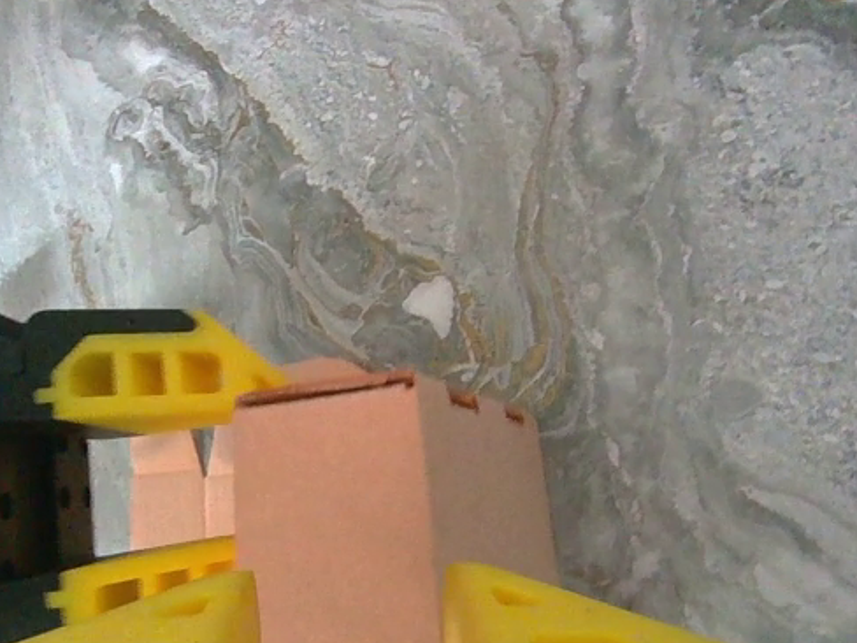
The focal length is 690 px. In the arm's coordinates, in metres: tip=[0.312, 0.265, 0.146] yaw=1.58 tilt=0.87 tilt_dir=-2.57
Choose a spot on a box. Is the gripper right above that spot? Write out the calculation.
Box: pixel (385, 517)
Where the gripper would land: (588, 556)
Gap right in the image ≈ -0.012 m
Gap up in the image ≈ 0.011 m
Image right, in the arm's axes = (cos(yaw), sin(yaw)) = (cos(1.58), sin(1.58)) = (-0.009, 1.000)
Image up, in the arm's axes = (-sin(yaw), cos(yaw)) = (-1.000, -0.009)
Move = gap right × image right + gap up × image up = -0.012 × (-0.009, 1.000) + 0.011 × (-1.000, -0.009) = (-0.011, -0.012) m
New position = tip + move = (0.312, 0.265) + (-0.011, -0.012) = (0.301, 0.253) m
Length of the move = √((-0.011)² + (-0.012)²) = 0.016 m
Lined up (within 0.02 m)? 0.016 < 0.02, so yes
